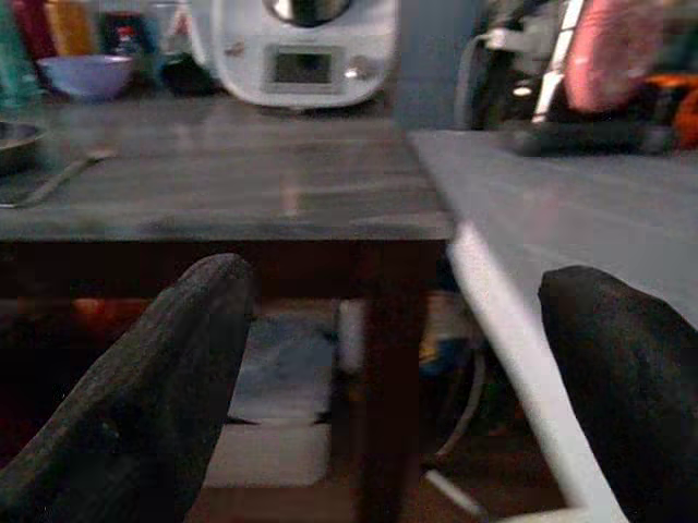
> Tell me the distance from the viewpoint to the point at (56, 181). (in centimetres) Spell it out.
Forty centimetres
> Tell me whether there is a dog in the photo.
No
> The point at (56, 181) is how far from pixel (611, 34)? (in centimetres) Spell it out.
Sixty-one centimetres
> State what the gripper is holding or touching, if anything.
The gripper doesn't appear to be holding anything; its fingers are open.
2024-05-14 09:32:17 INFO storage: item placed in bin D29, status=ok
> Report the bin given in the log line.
D29
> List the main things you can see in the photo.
Countertops, white appliance, purple bowl, pan, pink object, gripper fingers
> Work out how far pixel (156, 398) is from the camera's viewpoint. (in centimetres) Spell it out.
Six centimetres
